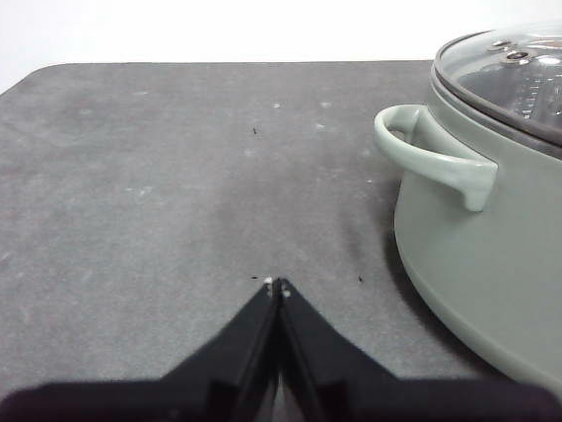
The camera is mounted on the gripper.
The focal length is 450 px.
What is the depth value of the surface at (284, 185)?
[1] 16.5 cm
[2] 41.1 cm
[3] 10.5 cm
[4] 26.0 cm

[2]

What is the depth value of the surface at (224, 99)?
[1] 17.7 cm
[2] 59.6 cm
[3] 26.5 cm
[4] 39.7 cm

[2]

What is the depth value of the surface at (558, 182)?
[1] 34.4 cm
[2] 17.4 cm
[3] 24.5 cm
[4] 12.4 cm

[2]

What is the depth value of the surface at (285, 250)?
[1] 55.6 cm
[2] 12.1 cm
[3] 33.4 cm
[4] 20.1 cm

[3]

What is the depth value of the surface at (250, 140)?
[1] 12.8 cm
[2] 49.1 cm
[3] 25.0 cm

[2]

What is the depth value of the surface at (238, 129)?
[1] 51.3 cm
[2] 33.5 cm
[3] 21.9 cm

[1]

